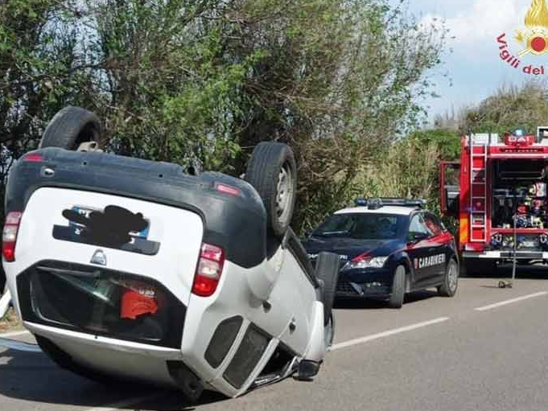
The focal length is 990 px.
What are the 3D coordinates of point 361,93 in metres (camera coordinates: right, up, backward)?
(1.63, 2.07, -18.39)

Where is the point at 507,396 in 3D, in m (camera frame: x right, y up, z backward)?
(1.90, -1.56, -8.08)

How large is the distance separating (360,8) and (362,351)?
9157 mm

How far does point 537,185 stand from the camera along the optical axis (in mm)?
21025

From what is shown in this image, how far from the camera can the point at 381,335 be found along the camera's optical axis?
1150cm

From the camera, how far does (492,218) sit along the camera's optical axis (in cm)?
2083

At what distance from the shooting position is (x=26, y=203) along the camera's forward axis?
6544 millimetres

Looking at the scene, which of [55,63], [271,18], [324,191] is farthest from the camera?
[324,191]

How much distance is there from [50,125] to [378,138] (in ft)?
42.5

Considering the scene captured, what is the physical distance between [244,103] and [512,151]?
6.17 m

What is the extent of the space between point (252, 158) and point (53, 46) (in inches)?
321

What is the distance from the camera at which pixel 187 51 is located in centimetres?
1406

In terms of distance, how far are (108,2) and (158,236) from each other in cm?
880

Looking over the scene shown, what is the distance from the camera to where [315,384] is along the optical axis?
8.35 metres

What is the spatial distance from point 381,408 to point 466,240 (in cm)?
1361

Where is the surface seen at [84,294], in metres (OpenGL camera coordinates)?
(-1.24, -0.58, -6.51)

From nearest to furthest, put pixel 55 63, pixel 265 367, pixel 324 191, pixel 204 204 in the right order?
1. pixel 204 204
2. pixel 265 367
3. pixel 55 63
4. pixel 324 191

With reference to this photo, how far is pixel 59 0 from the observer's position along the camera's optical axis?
41.8 ft

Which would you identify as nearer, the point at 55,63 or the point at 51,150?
the point at 51,150

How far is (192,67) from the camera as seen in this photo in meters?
14.3

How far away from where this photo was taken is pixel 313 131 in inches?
749

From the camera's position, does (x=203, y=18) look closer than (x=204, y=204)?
No

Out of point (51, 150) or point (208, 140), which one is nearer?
point (51, 150)
